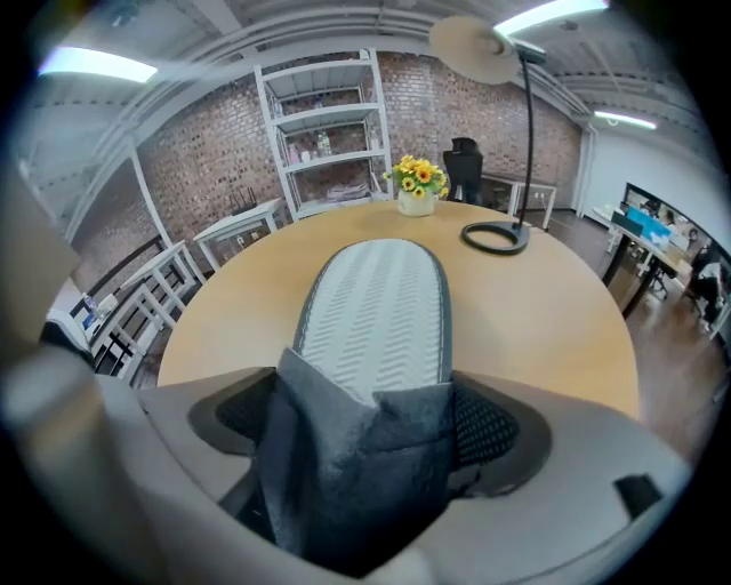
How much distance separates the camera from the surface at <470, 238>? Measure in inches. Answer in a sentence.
The surface at <470, 238> sits about 14.7 inches away.
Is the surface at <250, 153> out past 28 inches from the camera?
Yes
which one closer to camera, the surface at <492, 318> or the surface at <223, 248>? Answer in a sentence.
The closer one is the surface at <492, 318>.
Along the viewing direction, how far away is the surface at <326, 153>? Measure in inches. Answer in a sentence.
That's 53.5 inches.
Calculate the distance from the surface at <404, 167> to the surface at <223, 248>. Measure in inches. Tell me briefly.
Approximately 109.9 inches.
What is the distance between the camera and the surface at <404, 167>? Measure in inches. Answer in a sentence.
Its depth is about 18.7 inches.
